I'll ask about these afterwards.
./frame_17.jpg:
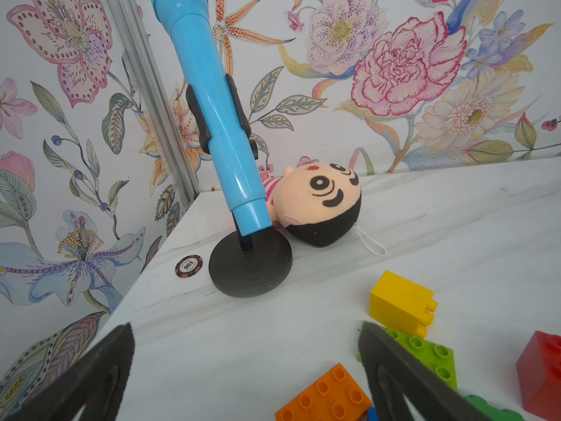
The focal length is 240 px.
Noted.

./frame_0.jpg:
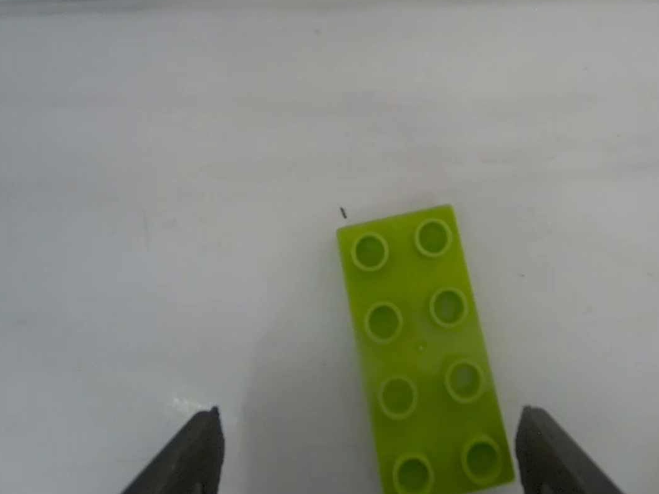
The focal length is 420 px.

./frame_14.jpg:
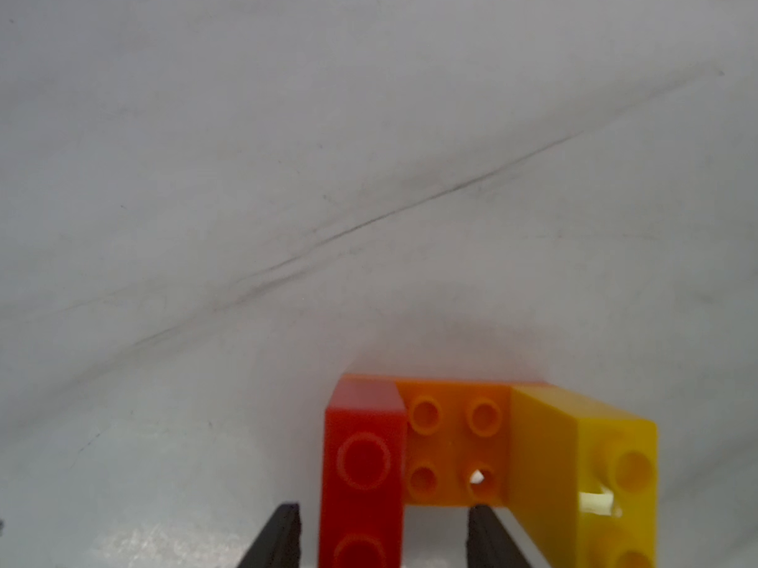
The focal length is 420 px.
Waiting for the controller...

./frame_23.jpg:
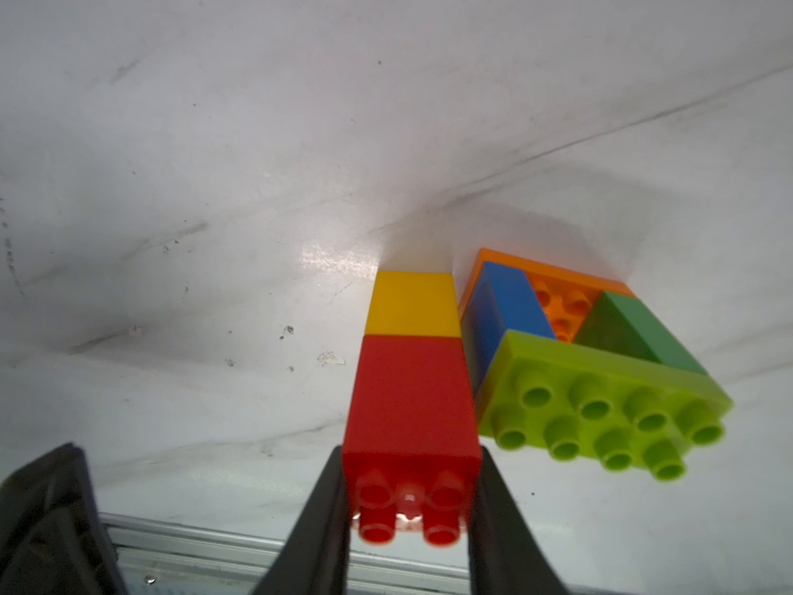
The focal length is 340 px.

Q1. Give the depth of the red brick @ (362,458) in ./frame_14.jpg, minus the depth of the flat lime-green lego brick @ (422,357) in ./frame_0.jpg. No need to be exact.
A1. -3 centimetres

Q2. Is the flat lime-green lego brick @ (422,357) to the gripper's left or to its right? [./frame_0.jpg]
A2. right

